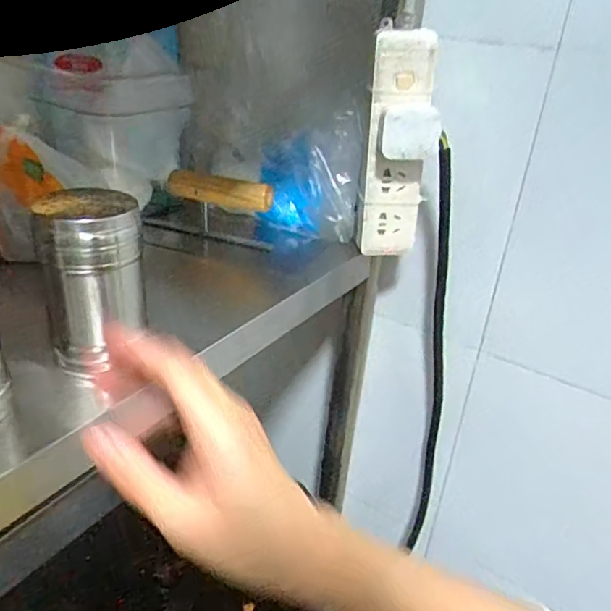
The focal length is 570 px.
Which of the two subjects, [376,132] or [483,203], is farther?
[483,203]

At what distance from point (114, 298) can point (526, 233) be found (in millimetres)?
371

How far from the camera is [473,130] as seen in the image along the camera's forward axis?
0.564 metres

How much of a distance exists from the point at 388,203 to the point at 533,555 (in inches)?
18.35

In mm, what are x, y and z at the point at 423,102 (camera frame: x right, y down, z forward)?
(101, -174, 486)

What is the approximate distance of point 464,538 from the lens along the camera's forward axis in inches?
28.93

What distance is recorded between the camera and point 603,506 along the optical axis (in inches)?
23.31

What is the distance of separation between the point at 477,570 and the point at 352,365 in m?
0.324

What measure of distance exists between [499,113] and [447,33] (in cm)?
9.6

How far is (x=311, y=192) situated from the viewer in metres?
0.587

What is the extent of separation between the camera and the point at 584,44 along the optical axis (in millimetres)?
436

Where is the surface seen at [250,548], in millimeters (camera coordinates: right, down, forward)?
(-24, 106, 247)

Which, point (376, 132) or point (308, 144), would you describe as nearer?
point (376, 132)

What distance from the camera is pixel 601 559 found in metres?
0.624

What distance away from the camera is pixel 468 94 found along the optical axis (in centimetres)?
55.5

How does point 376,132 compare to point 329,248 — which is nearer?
point 376,132

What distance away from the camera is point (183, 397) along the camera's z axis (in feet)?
0.826

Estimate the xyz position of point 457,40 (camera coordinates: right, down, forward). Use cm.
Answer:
(14.6, -25.3, 54.4)

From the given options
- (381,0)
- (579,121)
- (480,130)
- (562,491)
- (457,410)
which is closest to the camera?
(579,121)

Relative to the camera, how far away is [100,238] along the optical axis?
34.4 cm

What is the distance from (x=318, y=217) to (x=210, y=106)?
0.569 feet

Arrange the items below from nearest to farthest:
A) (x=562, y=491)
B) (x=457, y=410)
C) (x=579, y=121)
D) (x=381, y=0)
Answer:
(x=579, y=121), (x=381, y=0), (x=562, y=491), (x=457, y=410)

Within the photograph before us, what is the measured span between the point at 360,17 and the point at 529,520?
0.575 meters
